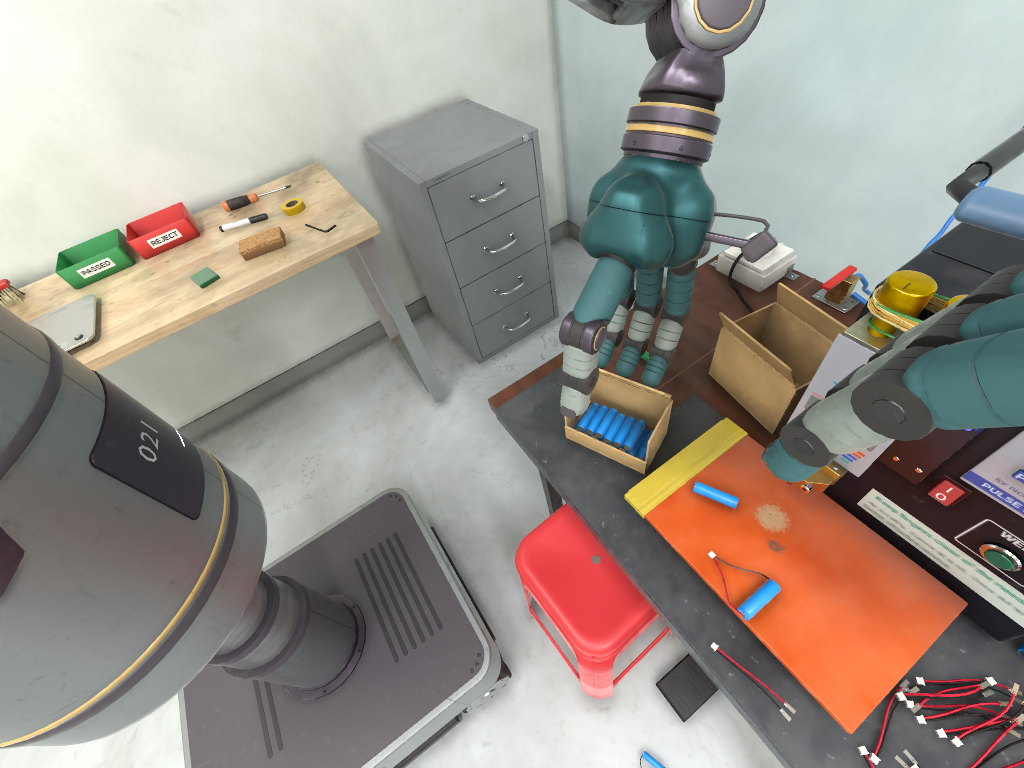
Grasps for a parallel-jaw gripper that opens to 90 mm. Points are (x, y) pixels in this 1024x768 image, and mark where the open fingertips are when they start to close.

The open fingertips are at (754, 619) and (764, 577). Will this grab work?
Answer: No

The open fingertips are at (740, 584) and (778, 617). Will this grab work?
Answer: Yes

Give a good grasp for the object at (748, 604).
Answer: [[742, 584], [774, 617]]

